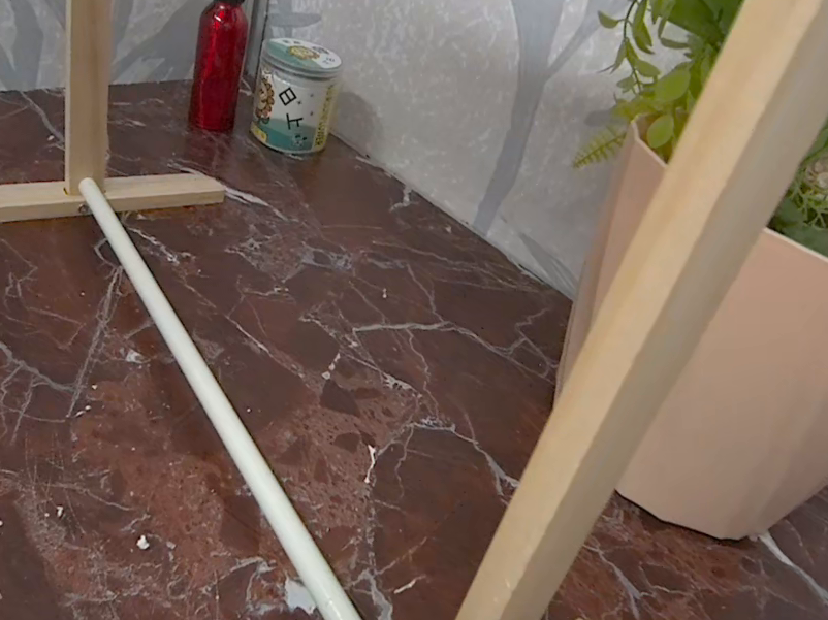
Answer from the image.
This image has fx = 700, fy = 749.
Please work out how wide the small tin is.
1: 358mm 2: 80mm 3: 169mm
Answer: 2
